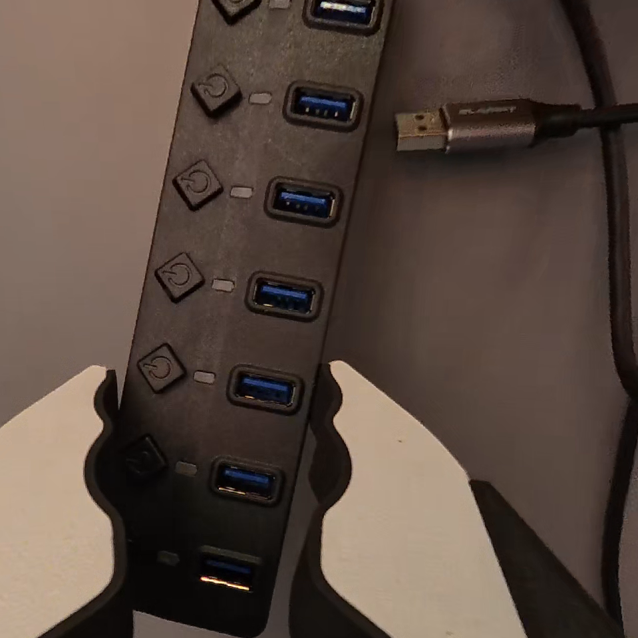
Operator: how far away is the hub @ (x=271, y=252) from point (x=186, y=249)
Report lengths in cm. No need to be exact. Leave out the unit.
Robot: 2
Operator: Need the closer of the hub @ (x=271, y=252) and point (x=583, y=4) to the camera.
Robot: hub @ (x=271, y=252)
Operator: Point (x=378, y=30) or point (x=86, y=55): which one is farther away from the camera?
Robot: point (x=86, y=55)
Operator: how far is it point (x=389, y=602) to point (x=476, y=55)
Report lengths in cm. No need to be exact. Leave out the unit.
Robot: 15
Operator: does point (x=186, y=249) sit closer to the lens than point (x=389, y=602) does
Robot: no
Operator: What's the distance to point (x=476, y=55) from the camera position? Report lengths in cm. No need to be exact. Leave out the unit.
Robot: 17
Operator: Distance of point (x=218, y=360) from the lens? Report lengths in cm. No need to be exact. Leave out the unit.
Robot: 12
